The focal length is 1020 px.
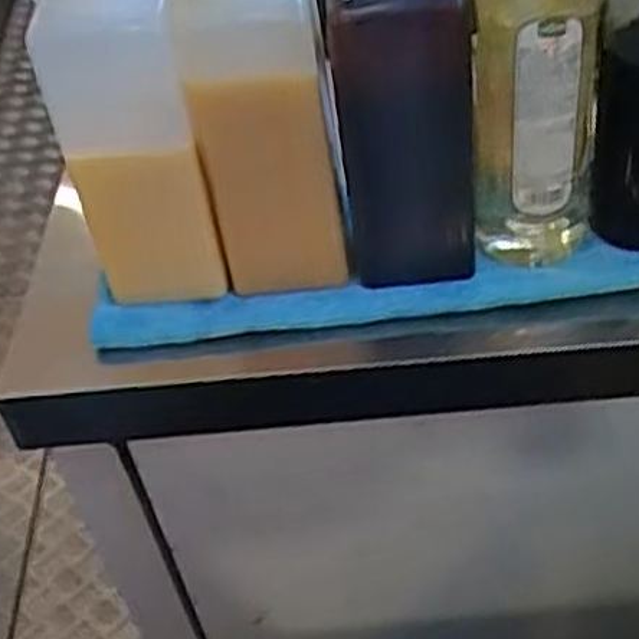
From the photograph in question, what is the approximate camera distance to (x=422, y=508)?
0.731 metres

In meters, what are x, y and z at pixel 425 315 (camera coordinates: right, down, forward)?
(0.068, -0.002, 0.653)

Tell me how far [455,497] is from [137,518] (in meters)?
0.235

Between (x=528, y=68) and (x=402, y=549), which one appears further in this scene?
(x=402, y=549)

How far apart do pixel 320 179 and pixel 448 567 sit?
0.318 metres

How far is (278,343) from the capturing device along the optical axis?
2.160ft

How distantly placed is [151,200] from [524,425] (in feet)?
0.912

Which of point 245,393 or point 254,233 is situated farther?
point 254,233

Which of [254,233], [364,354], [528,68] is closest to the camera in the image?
[528,68]

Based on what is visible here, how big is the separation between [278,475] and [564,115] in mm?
303

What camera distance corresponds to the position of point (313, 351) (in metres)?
0.650

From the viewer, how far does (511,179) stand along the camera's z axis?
0.624 meters

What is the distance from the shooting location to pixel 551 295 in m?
0.640

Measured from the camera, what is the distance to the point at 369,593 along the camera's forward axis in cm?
80.9

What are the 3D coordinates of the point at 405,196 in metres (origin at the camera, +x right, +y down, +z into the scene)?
(0.056, -0.079, 0.670)

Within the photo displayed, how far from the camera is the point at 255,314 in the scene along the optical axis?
659mm

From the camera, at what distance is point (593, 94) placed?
604 millimetres

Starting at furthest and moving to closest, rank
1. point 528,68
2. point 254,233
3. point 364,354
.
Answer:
point 254,233, point 364,354, point 528,68

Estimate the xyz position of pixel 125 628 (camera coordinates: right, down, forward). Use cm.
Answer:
(-27.2, 43.4, 142.8)

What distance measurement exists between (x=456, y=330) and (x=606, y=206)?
13.4 cm

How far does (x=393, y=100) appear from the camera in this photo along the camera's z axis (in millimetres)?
611

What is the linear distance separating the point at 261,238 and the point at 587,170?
22.6 centimetres

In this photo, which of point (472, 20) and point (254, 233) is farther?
point (254, 233)
